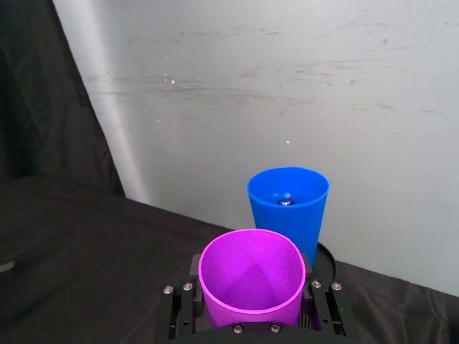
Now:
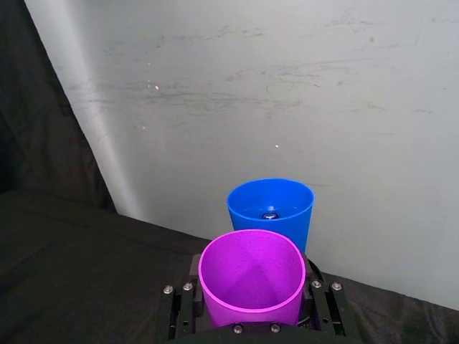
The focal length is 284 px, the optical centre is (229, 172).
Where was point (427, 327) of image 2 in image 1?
[429, 310]
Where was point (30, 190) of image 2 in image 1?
[48, 176]
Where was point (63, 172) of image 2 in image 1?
[78, 160]
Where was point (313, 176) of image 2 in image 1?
[322, 172]
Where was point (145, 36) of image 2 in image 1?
[165, 31]
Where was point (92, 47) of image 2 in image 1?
[112, 41]
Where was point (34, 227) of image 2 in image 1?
[54, 209]
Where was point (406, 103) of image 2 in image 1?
[416, 103]
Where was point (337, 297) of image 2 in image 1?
on the gripper
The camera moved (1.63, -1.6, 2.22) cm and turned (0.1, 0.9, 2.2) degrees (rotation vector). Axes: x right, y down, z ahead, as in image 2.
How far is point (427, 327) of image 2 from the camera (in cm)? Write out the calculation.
Same point in image 1: (429, 310)
Lens distortion: small
Corrected for the turn = (429, 310) rotated by (-0.1, -0.9, -2.2) degrees = (428, 301)
Disparity in y = 301 - 327 = -26 px
Pixels from centre = 301 - 172 = 129 px
Depth = (focal length × move down - pixels from centre × move ahead) / disparity = (284 × (-1.6) - 129 × 2.22) / (-26) = (-454.4 - 286.38) / (-26) = -740.78 / (-26) = 28.5 cm
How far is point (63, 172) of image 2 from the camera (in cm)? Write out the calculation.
Same point in image 1: (78, 160)
Lens distortion: small
Corrected for the turn = (78, 160) rotated by (-0.1, -0.9, -2.2) degrees = (72, 166)
Disparity in x = 72 - 63 = 9 px, too small to triangulate
Depth ≈ 83.1 cm
